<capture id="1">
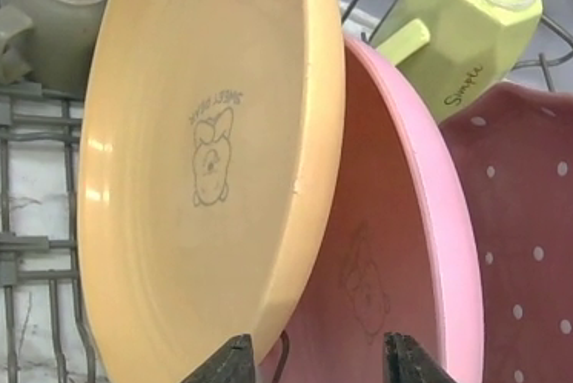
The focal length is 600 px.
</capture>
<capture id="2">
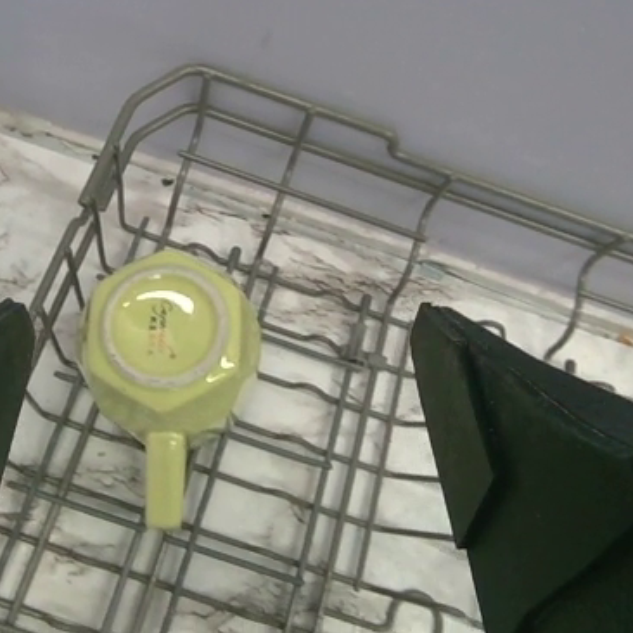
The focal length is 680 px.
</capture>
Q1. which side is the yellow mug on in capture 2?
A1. left

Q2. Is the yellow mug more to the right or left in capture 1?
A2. right

